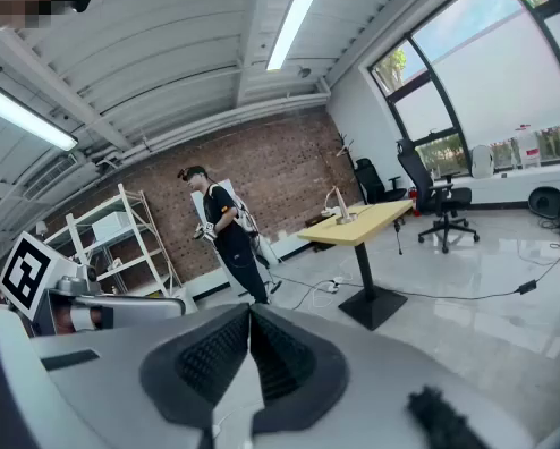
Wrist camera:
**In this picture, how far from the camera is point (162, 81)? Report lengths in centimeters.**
I'd estimate 138.0cm.

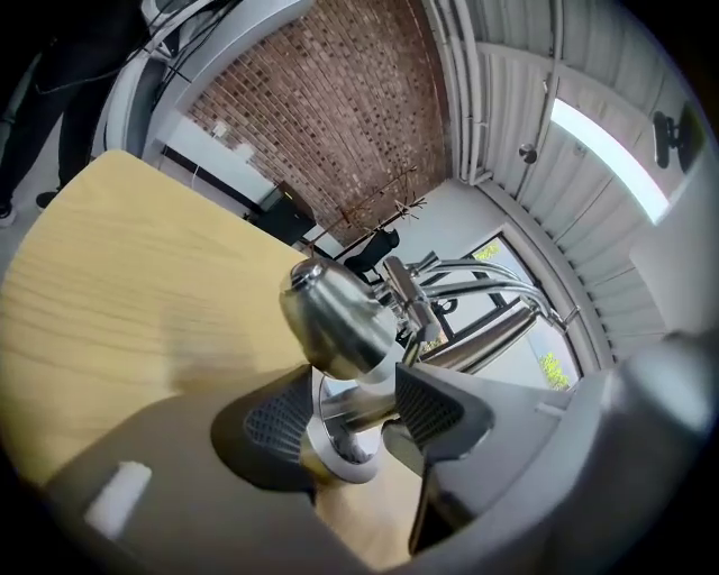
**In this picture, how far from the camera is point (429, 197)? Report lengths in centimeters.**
I'd estimate 249.1cm.

